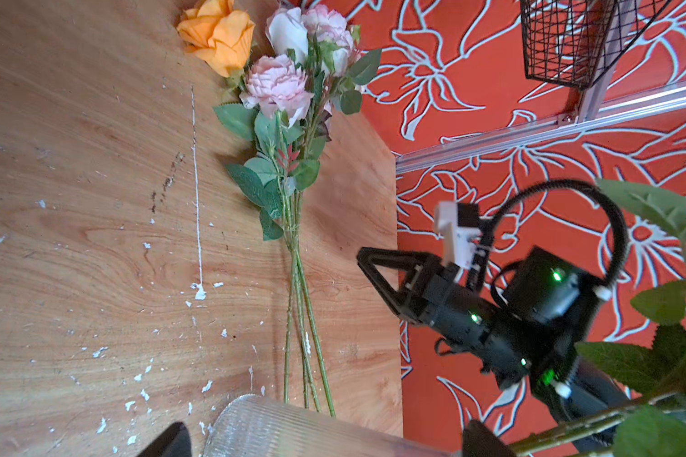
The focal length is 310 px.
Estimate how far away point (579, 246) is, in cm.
62.3
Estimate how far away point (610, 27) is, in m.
0.43
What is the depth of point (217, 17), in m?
0.25
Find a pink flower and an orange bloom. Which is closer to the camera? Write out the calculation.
Pink flower: at (276, 80), depth ≈ 28.8 cm
Orange bloom: at (215, 28), depth ≈ 25.5 cm
Comparison: 25.5 < 28.8
Closer: orange bloom
